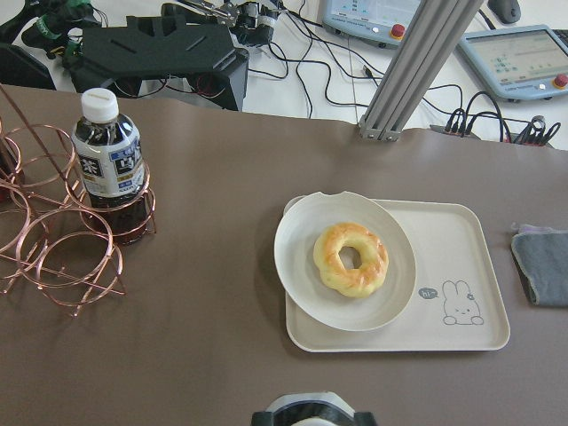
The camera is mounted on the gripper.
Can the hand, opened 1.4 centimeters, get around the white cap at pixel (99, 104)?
No.

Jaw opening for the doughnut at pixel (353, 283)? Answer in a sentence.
To fit around the doughnut at pixel (353, 283), the fingers should spread 10.2 centimeters.

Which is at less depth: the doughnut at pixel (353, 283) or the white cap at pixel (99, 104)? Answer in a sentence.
Between the doughnut at pixel (353, 283) and the white cap at pixel (99, 104), the one closer to the camera is the white cap.

